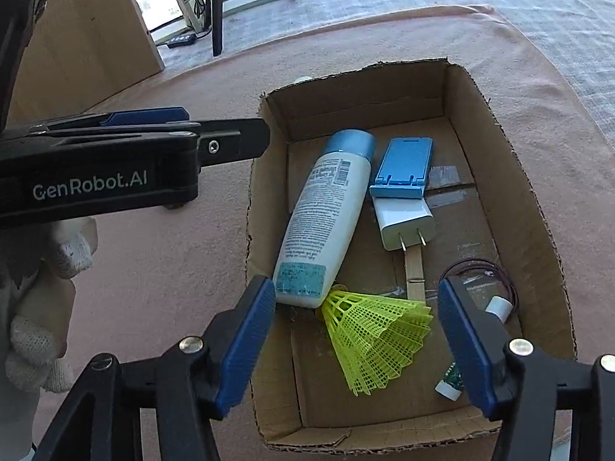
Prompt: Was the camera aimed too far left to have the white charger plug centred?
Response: yes

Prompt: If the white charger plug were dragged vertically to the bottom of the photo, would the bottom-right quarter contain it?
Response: yes

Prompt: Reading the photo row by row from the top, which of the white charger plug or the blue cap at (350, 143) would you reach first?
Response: the blue cap

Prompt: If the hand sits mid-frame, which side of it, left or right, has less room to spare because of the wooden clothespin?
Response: right

